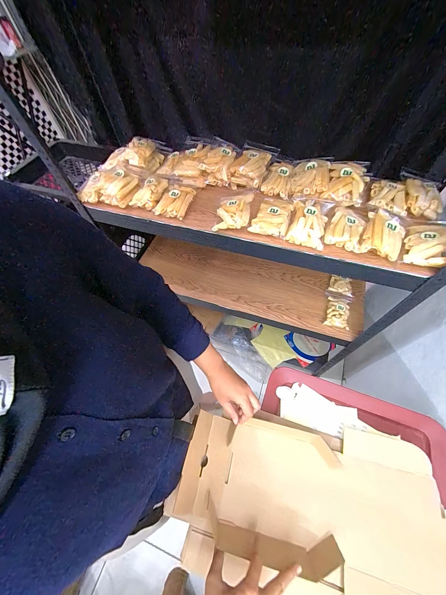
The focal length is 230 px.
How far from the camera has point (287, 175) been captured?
59.4 cm

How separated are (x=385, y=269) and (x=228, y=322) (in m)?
0.857

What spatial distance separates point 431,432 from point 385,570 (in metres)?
0.260

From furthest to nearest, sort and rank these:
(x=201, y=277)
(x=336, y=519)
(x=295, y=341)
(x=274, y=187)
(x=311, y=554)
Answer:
(x=295, y=341) → (x=201, y=277) → (x=274, y=187) → (x=336, y=519) → (x=311, y=554)

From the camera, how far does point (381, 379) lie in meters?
0.811

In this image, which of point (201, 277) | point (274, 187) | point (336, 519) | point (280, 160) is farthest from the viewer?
point (201, 277)

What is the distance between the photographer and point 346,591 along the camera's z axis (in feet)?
1.211

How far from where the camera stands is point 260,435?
47.4 cm

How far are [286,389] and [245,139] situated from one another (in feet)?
2.184

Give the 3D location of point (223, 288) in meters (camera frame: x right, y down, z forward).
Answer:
(0.004, -0.035, 0.921)

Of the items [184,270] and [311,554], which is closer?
[311,554]

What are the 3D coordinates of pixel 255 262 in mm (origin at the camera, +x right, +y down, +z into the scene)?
(136, -147, 978)

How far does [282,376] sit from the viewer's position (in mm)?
546

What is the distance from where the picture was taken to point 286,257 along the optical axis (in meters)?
0.551

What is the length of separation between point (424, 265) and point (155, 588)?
1362 millimetres

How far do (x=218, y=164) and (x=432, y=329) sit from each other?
717 millimetres

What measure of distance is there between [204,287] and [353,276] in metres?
0.547

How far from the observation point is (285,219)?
522 millimetres

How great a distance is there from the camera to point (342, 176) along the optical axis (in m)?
0.540

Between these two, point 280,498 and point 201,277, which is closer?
point 280,498

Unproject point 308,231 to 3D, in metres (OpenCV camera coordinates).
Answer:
(0.185, -0.143, 0.502)

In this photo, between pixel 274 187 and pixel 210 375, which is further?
pixel 274 187

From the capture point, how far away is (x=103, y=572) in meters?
0.879
